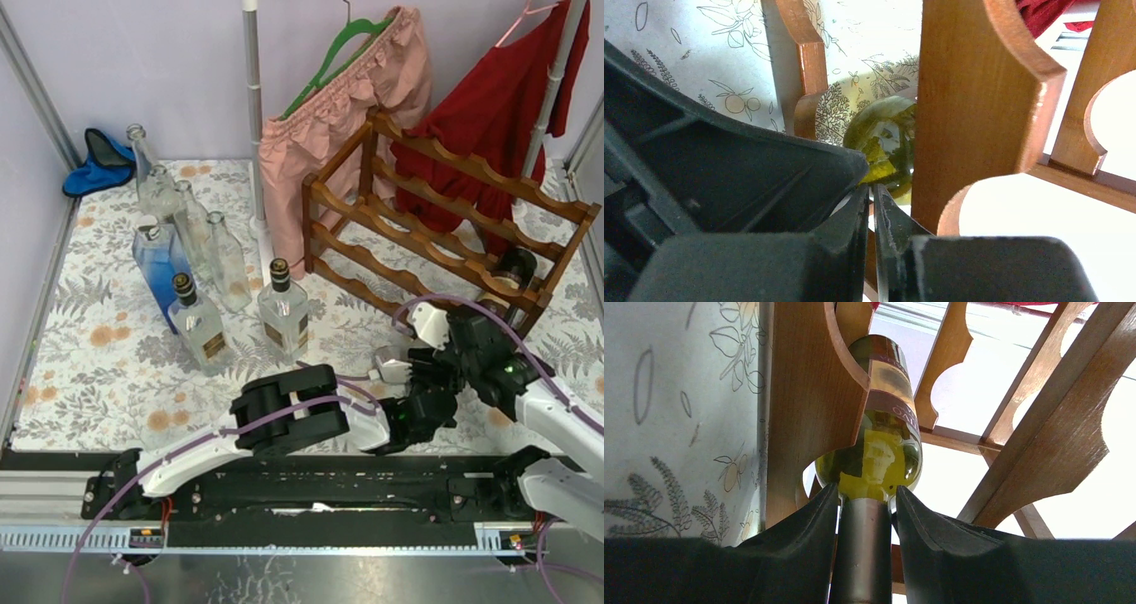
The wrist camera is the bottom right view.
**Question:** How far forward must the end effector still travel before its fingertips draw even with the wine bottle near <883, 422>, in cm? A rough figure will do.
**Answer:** For the fingertips to be even with the wine bottle near <883, 422>, the arm must advance 4 cm.

